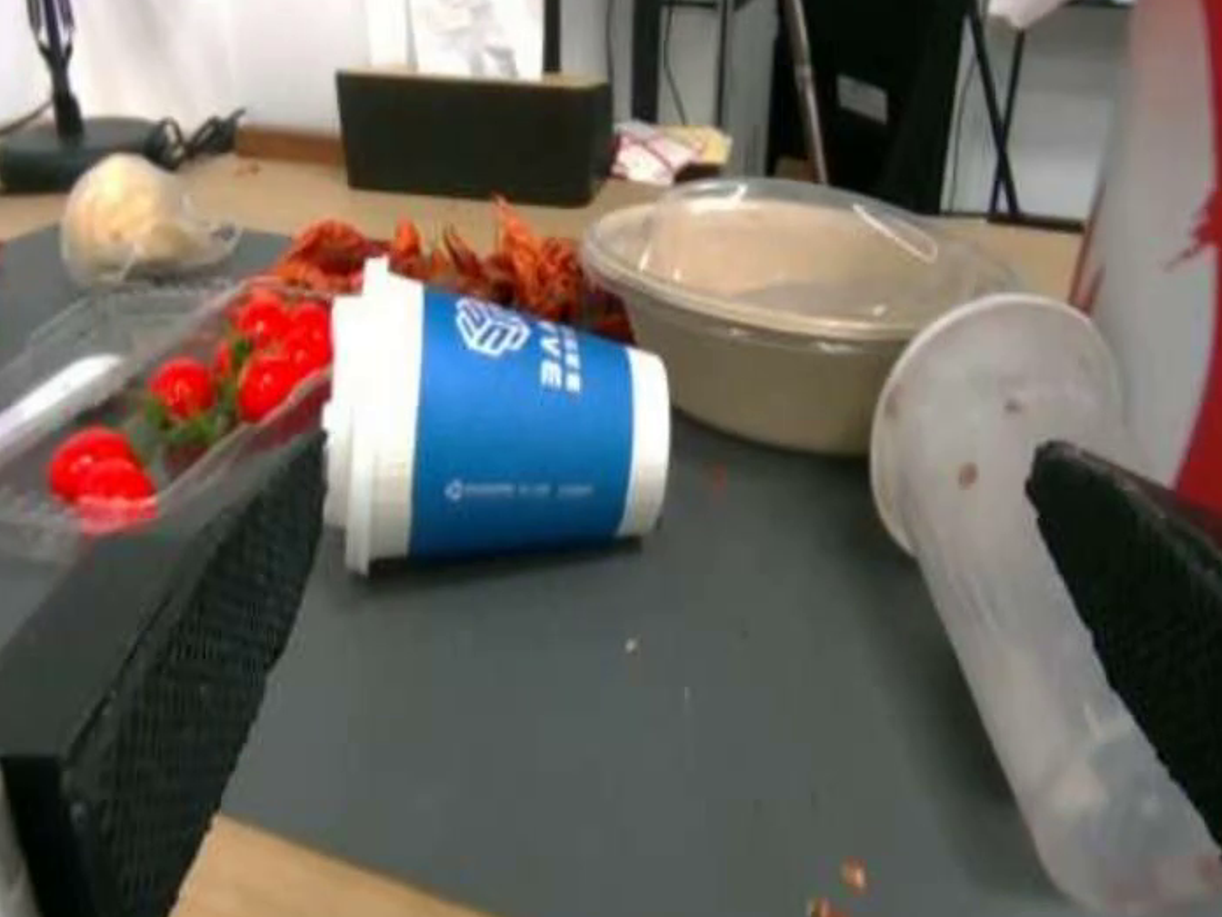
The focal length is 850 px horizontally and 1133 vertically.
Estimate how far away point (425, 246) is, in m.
0.661
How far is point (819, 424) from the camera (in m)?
0.390
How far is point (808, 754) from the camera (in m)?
0.270
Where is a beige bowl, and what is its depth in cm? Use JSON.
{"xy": [785, 343], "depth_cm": 35.6}
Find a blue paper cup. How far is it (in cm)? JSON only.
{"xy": [492, 431], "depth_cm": 30.6}
